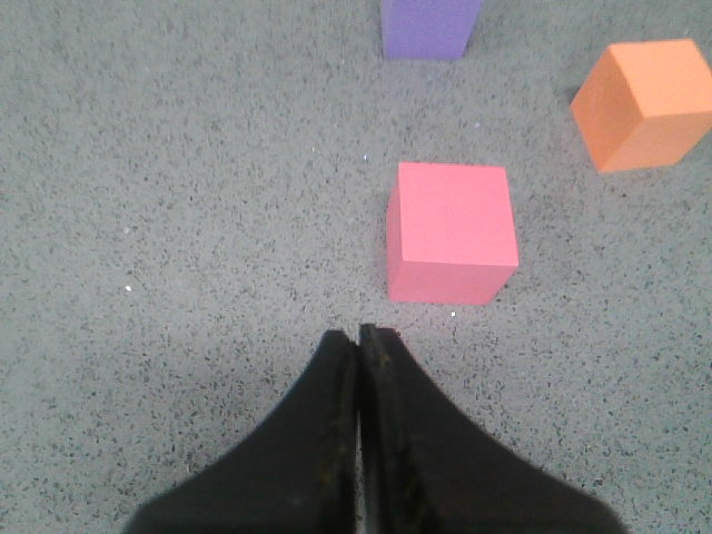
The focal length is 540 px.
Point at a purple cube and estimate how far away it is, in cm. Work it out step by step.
Pixel: (421, 28)
Edge pixels: (382, 29), (472, 29)
Apparent span = 472 - 382 = 90 px
True span ~ 6.5 cm
Distance from the camera = focal length * true span / apparent span = 540 * 6.5 / 90 = 39.0 cm
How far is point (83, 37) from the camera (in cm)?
40.3
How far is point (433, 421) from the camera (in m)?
0.080
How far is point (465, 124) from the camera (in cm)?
39.3
